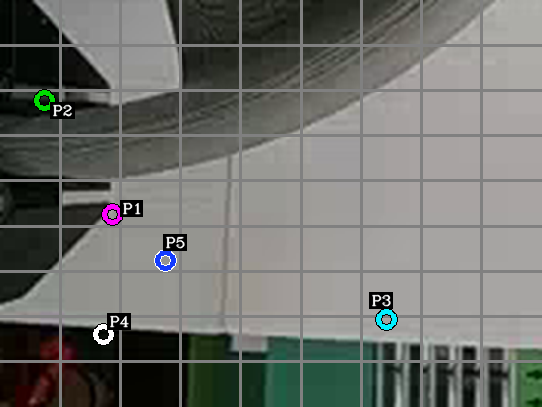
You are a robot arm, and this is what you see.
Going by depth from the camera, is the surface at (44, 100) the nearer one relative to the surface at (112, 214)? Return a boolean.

True

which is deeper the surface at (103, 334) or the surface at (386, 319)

surface at (103, 334)

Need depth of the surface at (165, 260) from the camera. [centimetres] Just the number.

38.7

